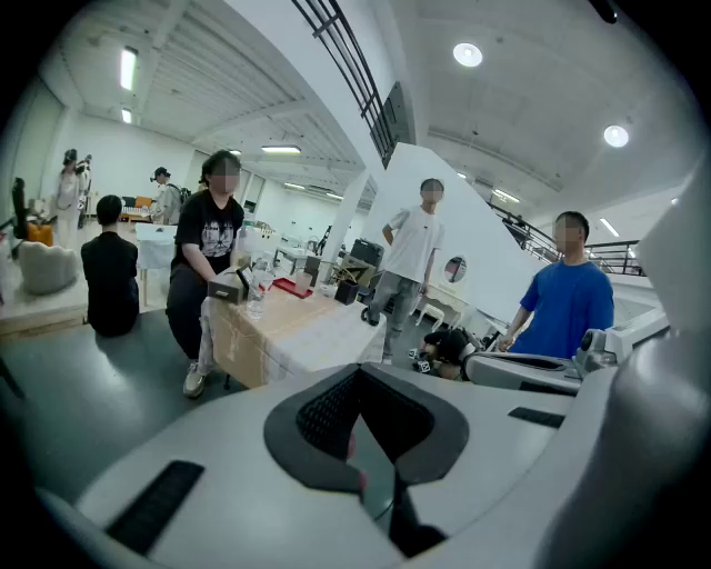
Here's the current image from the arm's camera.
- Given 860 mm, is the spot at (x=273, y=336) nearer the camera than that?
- yes
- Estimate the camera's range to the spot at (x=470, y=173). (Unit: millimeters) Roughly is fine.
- 3829 mm
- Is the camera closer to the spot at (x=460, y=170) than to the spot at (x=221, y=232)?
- no
